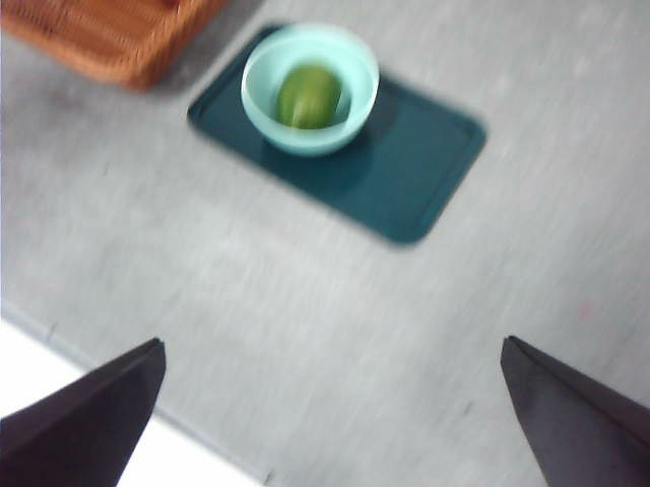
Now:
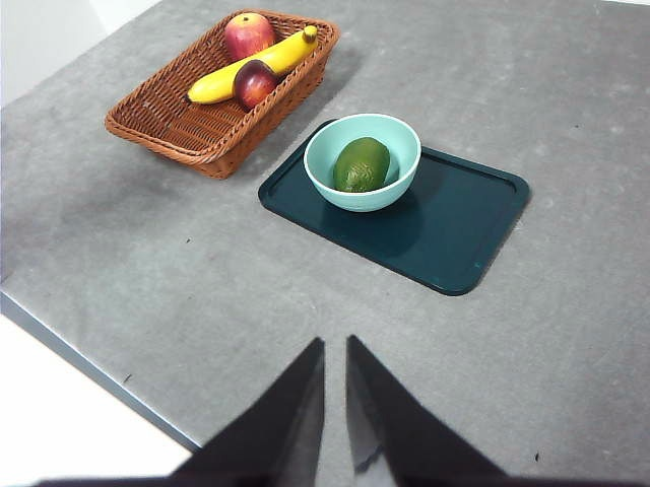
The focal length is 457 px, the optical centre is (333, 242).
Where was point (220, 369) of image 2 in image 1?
[155, 323]
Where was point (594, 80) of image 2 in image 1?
[564, 2]
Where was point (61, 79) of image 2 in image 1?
out of view
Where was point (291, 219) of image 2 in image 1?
[229, 151]
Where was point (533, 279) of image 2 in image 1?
[479, 232]
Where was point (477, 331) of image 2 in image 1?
[422, 286]
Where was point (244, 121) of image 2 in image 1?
[166, 21]
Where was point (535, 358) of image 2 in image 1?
[474, 315]
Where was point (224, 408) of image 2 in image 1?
hidden
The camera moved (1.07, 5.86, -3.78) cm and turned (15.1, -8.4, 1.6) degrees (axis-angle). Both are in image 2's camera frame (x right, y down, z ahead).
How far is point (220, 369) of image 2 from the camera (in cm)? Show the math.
In image 1: (155, 323)
Lens distortion: small
With the camera's turn undone = (155, 323) rotated by (-15.1, 8.4, -1.6) degrees = (221, 454)
Parallax in y = 454 − 369 = 85 px
Pixels from centre = 454 − 242 = 212 px
Depth = (focal length × move down − pixels from centre × move ahead) ÷ parallax = (457 × 5.86 − 212 × (-3.78)) ÷ 85 = (2678.02 − (-801.36)) ÷ 85 = 3479.38 ÷ 85 = 40.9 cm
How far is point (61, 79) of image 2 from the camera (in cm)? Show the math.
In image 1: out of view, so can't triangulate
Depth by eye ≈ 76.4 cm
